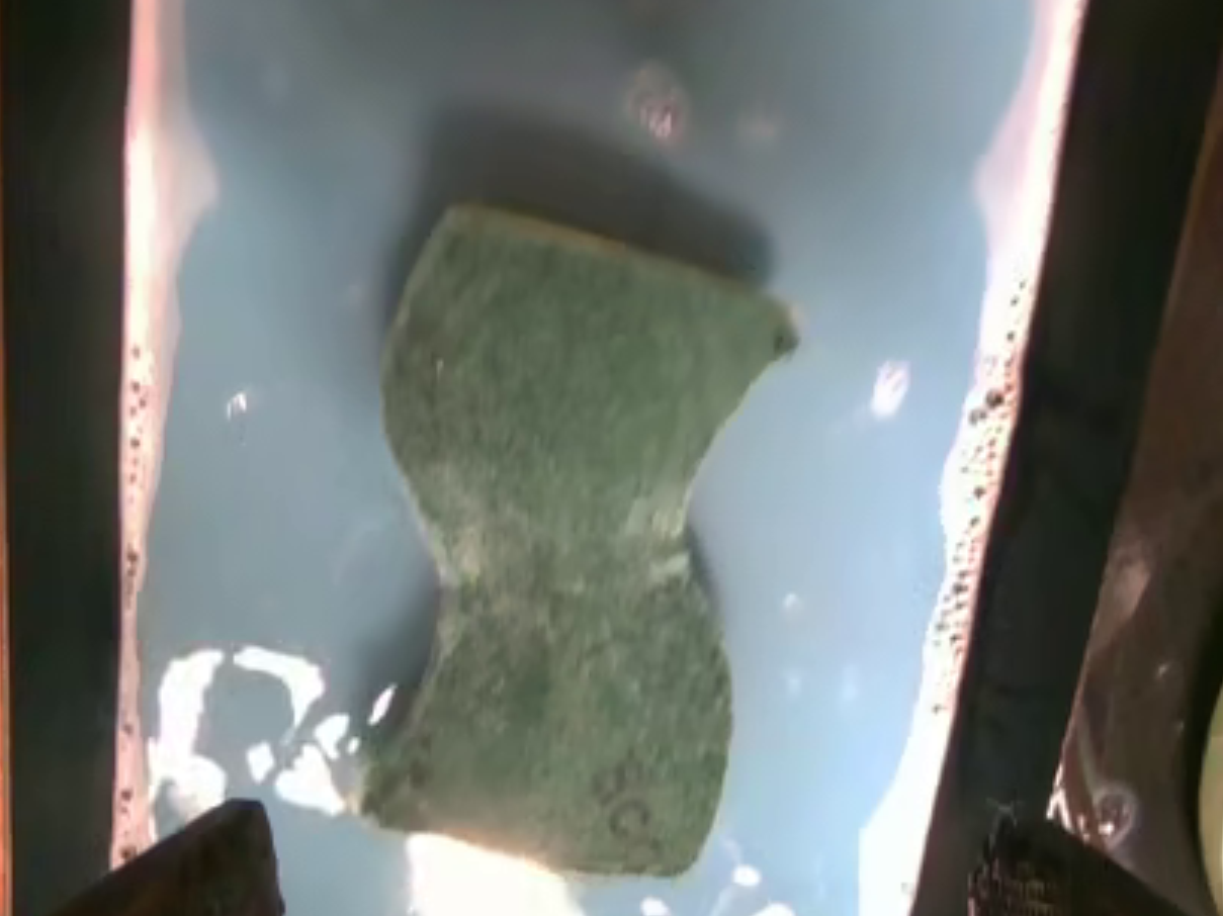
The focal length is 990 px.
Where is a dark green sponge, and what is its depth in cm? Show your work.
Location: (578, 353)
Opposite edges: (508, 851), (607, 244)
Apparent span = √((607 - 508)² + (851 - 244)²) = 615 px
True span ≈ 11.0 cm
Distance = focal length × true span / apparent span = 990 × 11.0 / 615 = 17.7 cm
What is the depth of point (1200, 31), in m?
0.170
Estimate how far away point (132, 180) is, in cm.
16.9
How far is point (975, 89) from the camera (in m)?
0.190
